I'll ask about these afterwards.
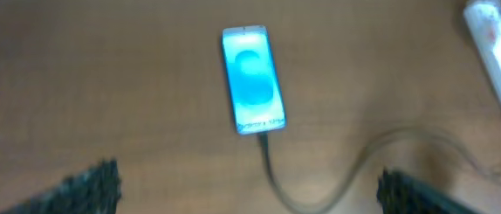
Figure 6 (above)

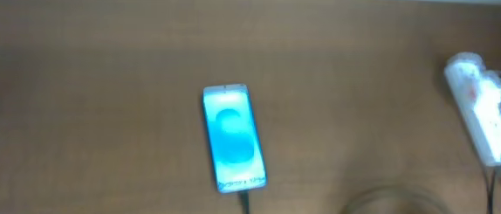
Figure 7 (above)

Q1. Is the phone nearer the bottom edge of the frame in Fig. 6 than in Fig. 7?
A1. no

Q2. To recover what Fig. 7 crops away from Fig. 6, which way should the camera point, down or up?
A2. down

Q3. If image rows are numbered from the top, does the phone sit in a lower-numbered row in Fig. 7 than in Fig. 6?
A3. no

